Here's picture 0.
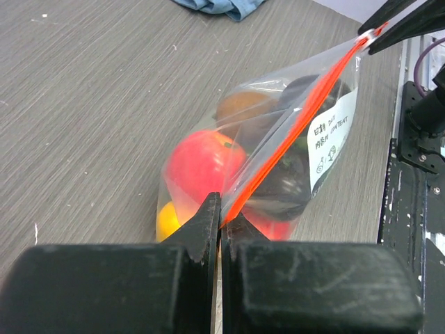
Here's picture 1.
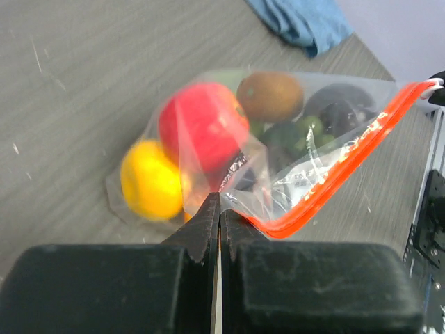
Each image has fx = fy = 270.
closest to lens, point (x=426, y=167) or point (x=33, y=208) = Point (x=33, y=208).
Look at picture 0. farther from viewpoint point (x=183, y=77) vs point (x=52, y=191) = Point (x=183, y=77).
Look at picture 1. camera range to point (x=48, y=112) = 27.4 centimeters.
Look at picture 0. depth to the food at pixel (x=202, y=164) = 23.4 centimeters.
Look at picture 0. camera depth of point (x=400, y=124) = 47.5 centimeters.
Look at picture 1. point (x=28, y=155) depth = 25.5 centimeters.
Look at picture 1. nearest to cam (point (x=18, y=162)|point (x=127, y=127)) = Point (x=18, y=162).
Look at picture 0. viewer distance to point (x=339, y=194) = 38.5 centimeters.
